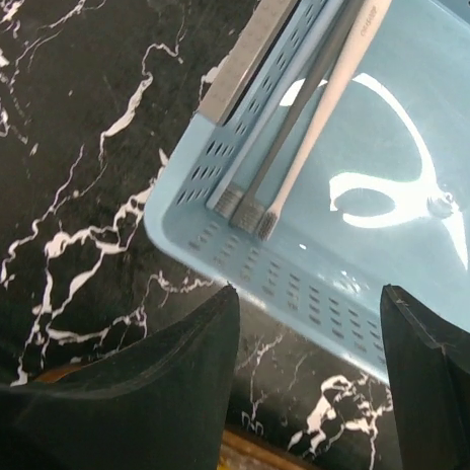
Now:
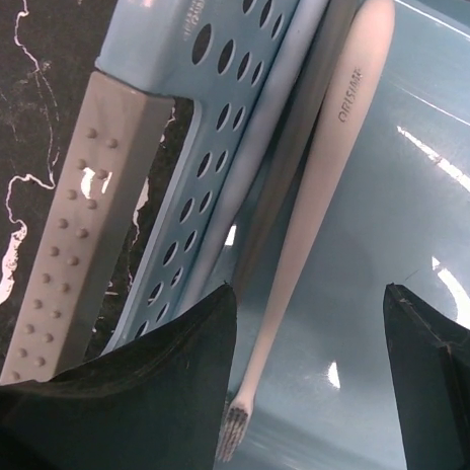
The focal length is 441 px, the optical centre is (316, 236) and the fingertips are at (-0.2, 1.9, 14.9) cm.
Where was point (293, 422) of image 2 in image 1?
[303, 231]
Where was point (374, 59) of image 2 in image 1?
[382, 5]
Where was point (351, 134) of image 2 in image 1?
[366, 43]
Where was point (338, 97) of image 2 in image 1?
[362, 21]
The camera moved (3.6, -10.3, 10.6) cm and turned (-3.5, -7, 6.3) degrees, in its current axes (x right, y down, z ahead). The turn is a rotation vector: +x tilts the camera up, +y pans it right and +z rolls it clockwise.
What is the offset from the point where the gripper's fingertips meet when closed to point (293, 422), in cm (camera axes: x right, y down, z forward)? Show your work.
Match in image 1: (303, 231)
Lens distortion: small
Corrected for the turn = (303, 231) rotated by (3.5, 7, -6.3) degrees = (355, 202)
Parallax in y = 202 − 422 = -220 px
Pixels from centre = 202 − 236 = -34 px
Depth = (focal length × move down − pixels from centre × move ahead) / parallax = (441 × (-10.3) − (-34) × 10.6) / (-220) = (-4542.3 − (-360.4)) / (-220) = -4181.9 / (-220) = 19.0 cm
Right of the camera = (x − centre x) × depth / focal length = (293 − 316) × 19.0 / 441 = -1.0 cm
Down from the camera = (y − centre y) × depth / focal length = (422 − 236) × 19.0 / 441 = 8.0 cm
Offset = (right, down, depth) − fingertips = (-1.0, 8.0, 19.0) − (-0.2, 1.9, 14.9) = (-0.8, 6.1, 4.1) cm
Between the fingers? no
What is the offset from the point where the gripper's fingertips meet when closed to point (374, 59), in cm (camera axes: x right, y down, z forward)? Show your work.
Match in image 1: (382, 5)
Lens distortion: small
Corrected for the turn = (382, 5) rotated by (3.5, 7, -6.3) degrees = (413, -46)
Parallax in y = -46 − 59 = -105 px
Pixels from centre = -46 − 236 = -282 px
Depth = (focal length × move down − pixels from centre × move ahead) / parallax = (441 × (-10.3) − (-282) × 10.6) / (-105) = (-4542.3 − (-2989.2)) / (-105) = -1553.1 / (-105) = 14.8 cm
Right of the camera = (x − centre x) × depth / focal length = (374 − 316) × 14.8 / 441 = 1.9 cm
Down from the camera = (y − centre y) × depth / focal length = (59 − 236) × 14.8 / 441 = -5.9 cm
Offset = (right, down, depth) − fingertips = (1.9, -5.9, 14.8) − (-0.2, 1.9, 14.9) = (2.1, -7.8, -0.1) cm
Between the fingers? no
